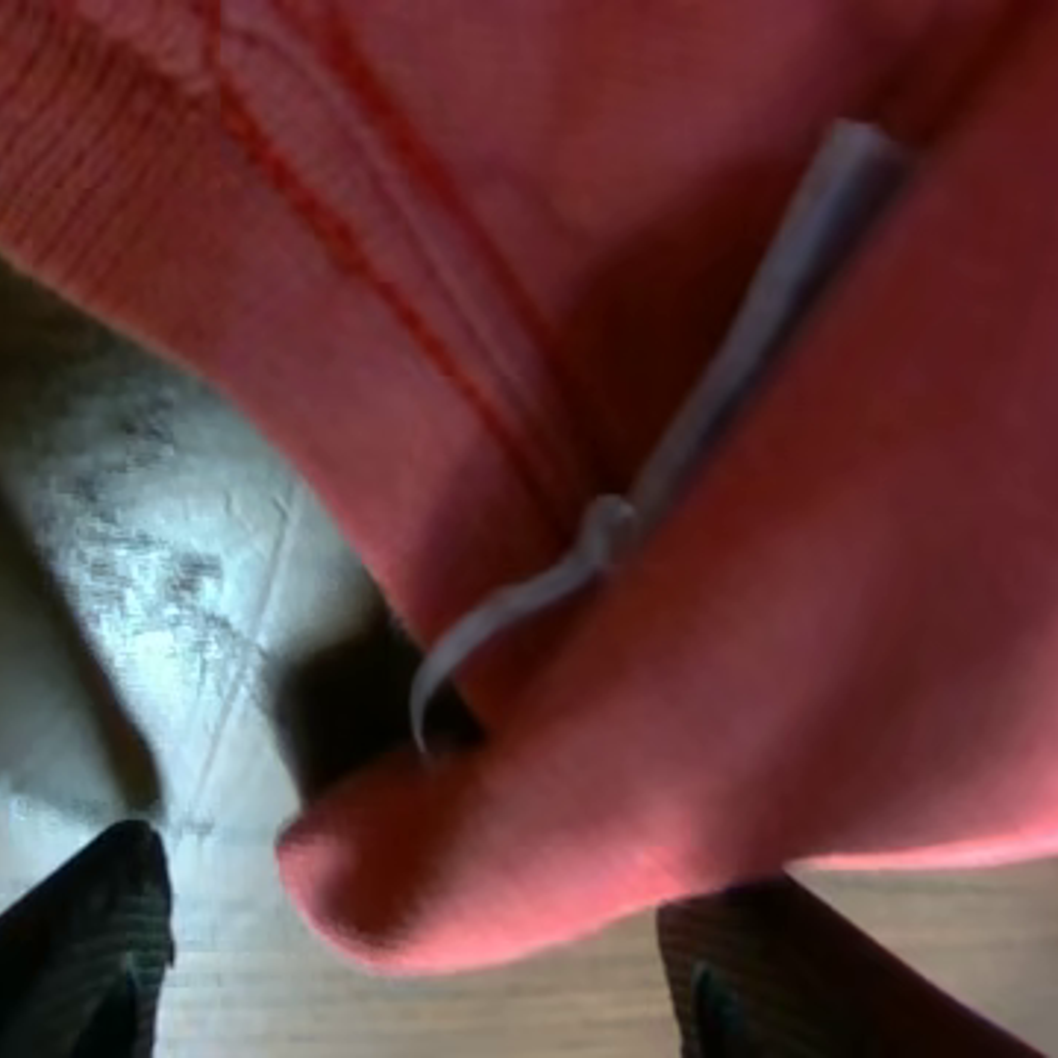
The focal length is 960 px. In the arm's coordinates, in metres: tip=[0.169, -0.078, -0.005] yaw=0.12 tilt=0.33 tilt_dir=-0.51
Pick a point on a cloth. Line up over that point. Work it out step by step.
Cloth: pixel (959, 645)
Spot straight below the gripper: (406, 867)
Offset right in the picture ≈ 0.035 m
Offset up in the picture ≈ 0.038 m
Picture right, in the arm's axes = (cos(yaw), sin(yaw)) = (cos(0.12), sin(0.12)) = (0.993, 0.120)
Picture up, in the arm's axes = (-sin(yaw), cos(yaw)) = (-0.120, 0.993)
Move = offset right × picture right + offset up × picture up = 0.035 × (0.993, 0.120) + 0.038 × (-0.120, 0.993) = (0.030, 0.042) m
New position = tip + move = (0.169, -0.078) + (0.030, 0.042) = (0.199, -0.036) m
Length of the move = √(0.030² + 0.042²) = 0.052 m
Lined up before moving (within 0.02 m)? 0.052 ≥ 0.02, so no
